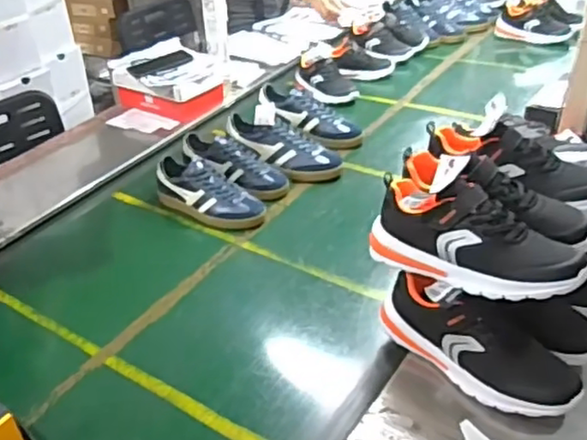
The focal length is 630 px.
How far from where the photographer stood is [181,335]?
3.224 ft

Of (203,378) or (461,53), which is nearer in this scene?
(203,378)

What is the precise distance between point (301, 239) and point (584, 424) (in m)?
0.555

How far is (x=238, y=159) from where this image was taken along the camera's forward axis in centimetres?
133.7

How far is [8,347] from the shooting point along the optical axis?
3.884 ft

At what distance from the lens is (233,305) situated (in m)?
1.056

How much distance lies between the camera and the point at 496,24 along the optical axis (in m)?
2.218

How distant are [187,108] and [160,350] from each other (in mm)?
859

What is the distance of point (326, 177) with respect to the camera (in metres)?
1.399

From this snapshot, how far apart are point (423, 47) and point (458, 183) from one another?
1.334m

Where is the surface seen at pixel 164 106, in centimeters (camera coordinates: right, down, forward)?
(-33.7, -29.7, 162.6)

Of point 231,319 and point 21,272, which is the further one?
point 21,272

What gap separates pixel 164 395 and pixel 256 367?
0.147 metres

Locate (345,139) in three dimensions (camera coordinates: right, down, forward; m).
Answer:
(0.120, -0.191, 1.516)

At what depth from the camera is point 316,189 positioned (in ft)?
4.493

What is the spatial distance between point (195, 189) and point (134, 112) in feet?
1.715

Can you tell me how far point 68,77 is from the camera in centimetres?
195.5

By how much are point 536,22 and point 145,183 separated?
1.426 metres

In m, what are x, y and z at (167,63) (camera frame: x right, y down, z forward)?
(-0.341, -0.423, 1.683)

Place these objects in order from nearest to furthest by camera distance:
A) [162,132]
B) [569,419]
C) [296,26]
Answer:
[569,419] → [162,132] → [296,26]

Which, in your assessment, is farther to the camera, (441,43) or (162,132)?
(441,43)

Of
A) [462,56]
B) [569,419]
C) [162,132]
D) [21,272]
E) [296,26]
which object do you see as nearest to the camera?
[569,419]

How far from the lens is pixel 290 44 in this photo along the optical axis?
2159 millimetres
